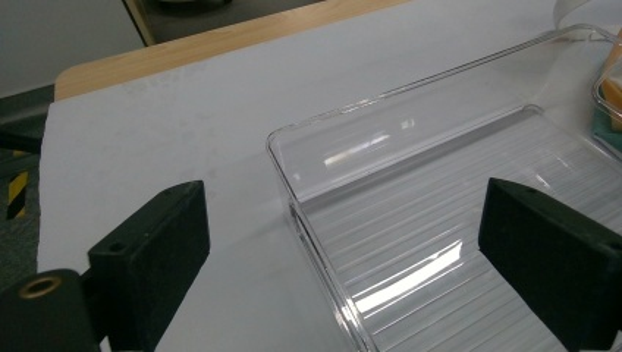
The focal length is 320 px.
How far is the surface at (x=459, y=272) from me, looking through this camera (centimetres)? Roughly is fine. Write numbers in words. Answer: twenty centimetres
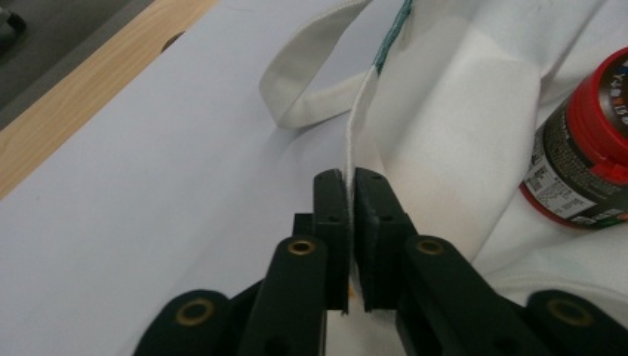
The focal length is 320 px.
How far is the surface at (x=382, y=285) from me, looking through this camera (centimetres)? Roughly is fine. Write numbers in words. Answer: eight centimetres
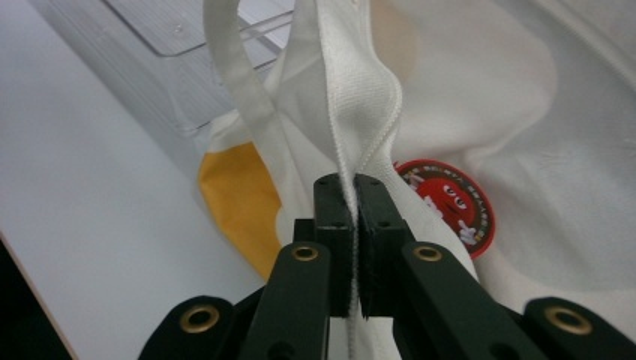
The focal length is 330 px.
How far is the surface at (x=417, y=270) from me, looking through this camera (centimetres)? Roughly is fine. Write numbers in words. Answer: six centimetres
